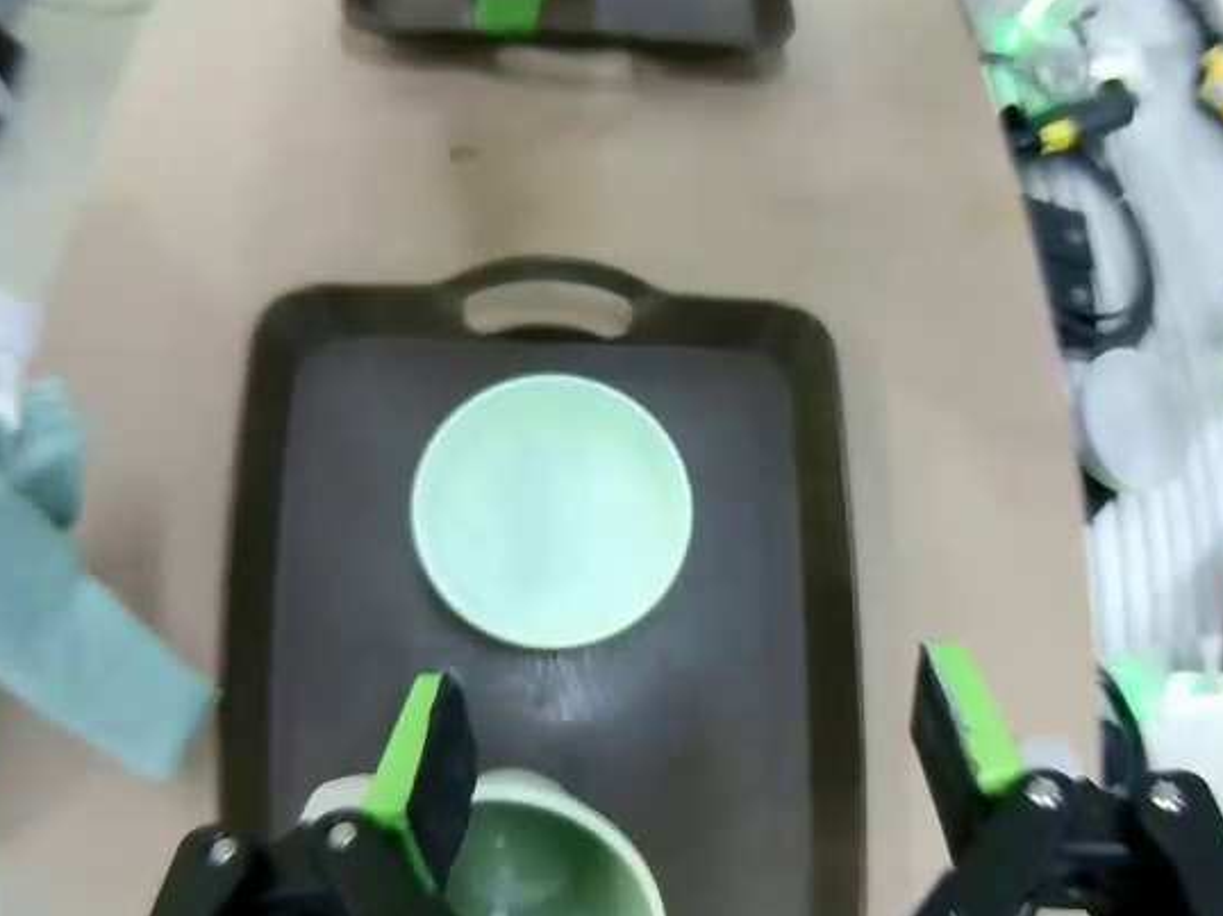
the mint green bowl near 553,512 width (real)	11 centimeters
dist the mint green bowl near 553,512 to the pale green tumbler near 544,873	16 centimeters
